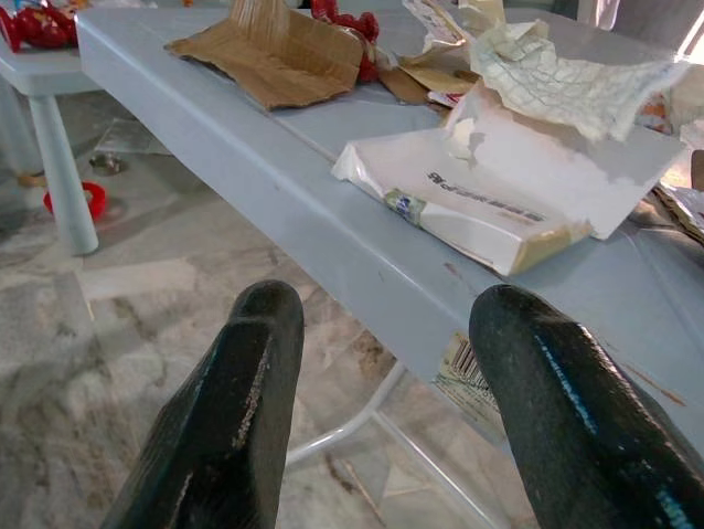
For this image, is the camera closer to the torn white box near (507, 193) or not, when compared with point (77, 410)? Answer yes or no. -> Yes
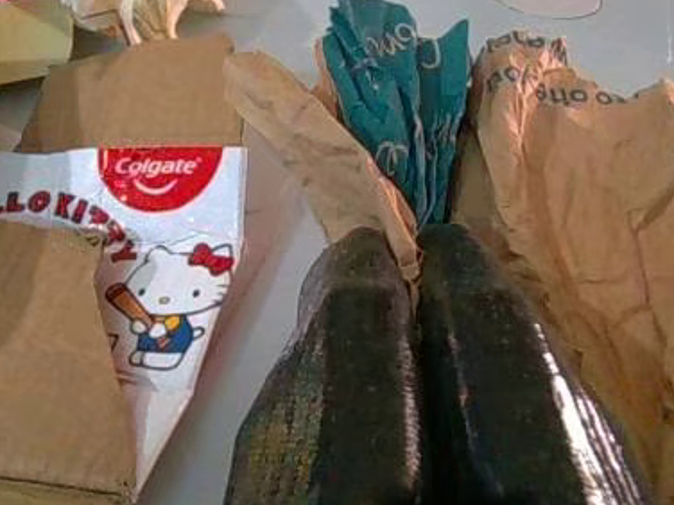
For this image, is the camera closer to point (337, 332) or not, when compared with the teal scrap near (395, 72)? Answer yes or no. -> Yes
